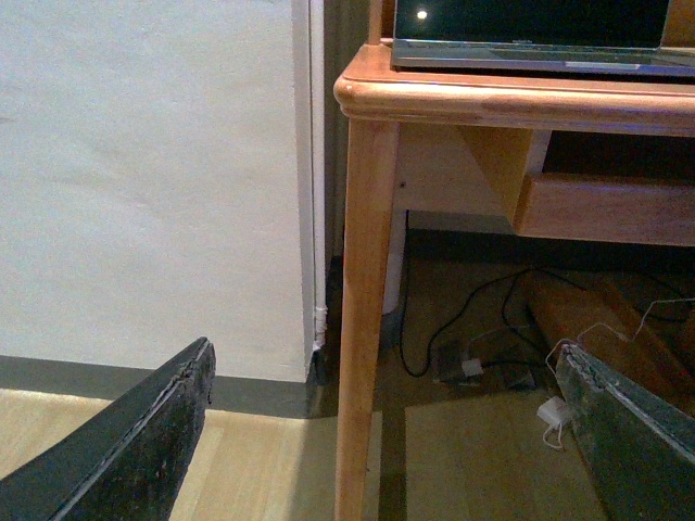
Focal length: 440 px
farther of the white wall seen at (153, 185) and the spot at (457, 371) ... The spot at (457, 371)
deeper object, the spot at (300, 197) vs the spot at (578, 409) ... The spot at (300, 197)
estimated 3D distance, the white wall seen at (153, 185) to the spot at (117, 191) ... 0.06 m
